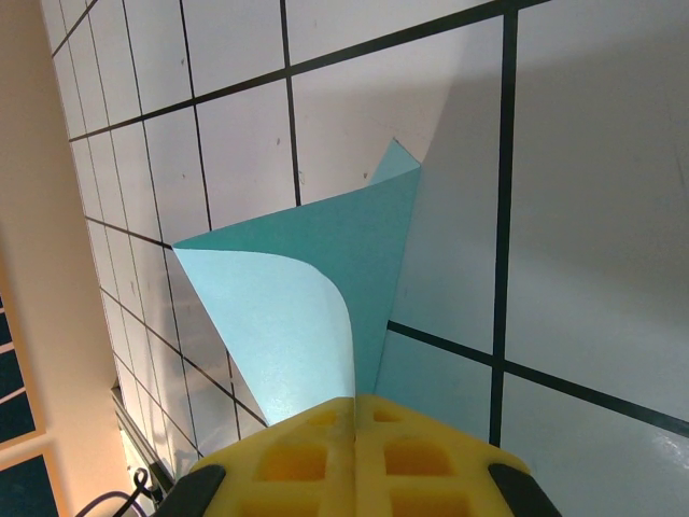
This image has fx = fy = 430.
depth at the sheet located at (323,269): 5 inches
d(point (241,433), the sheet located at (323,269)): 9 inches
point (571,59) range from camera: 4 inches
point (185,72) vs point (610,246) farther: Point (185,72)
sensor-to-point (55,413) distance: 26 inches
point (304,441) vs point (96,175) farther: Point (96,175)
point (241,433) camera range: 12 inches
